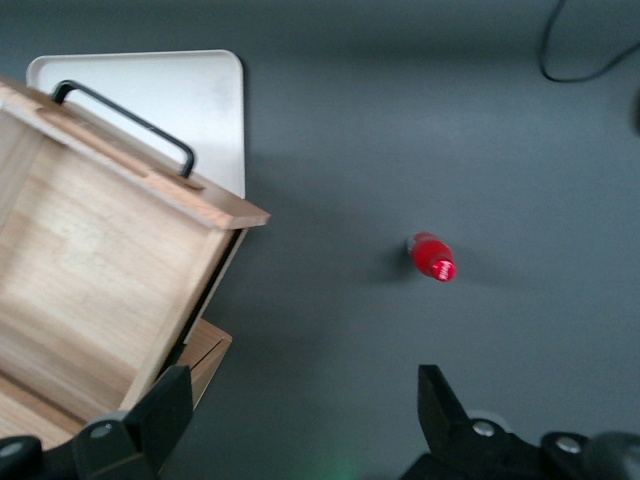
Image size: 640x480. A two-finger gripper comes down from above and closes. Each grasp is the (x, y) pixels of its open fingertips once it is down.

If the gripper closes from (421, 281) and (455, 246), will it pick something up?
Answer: Yes

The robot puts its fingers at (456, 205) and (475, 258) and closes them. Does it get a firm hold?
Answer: No

